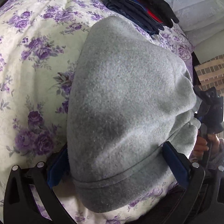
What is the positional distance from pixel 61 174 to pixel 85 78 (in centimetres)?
8.2

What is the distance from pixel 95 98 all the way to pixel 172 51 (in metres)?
0.70

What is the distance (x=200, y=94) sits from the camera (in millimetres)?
152

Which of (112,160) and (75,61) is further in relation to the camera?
(75,61)

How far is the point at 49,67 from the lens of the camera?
0.313 ft

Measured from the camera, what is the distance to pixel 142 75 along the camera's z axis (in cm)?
9.3

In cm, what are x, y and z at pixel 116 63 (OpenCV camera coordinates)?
(0.3, -4.1, 8.3)

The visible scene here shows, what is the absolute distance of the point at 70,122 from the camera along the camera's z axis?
0.07m

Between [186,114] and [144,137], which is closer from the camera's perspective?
[144,137]

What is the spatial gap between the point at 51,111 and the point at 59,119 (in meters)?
0.01

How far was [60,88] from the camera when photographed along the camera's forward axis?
0.10m

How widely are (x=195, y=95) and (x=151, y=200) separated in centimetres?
19.1

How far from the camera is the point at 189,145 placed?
0.341ft

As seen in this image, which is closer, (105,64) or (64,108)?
(105,64)

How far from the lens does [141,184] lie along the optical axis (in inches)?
2.59

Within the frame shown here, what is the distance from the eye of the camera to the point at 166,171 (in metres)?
0.08

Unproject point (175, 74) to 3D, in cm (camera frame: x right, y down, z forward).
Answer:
(8.6, -5.2, 11.9)
